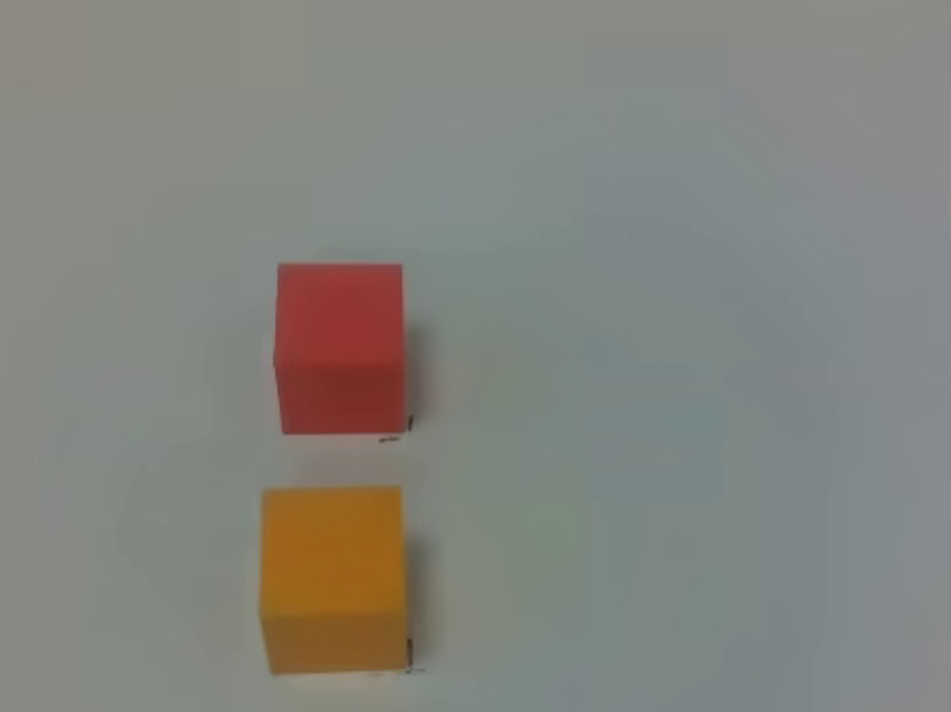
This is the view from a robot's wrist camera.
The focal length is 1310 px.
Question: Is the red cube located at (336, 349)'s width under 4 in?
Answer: Yes

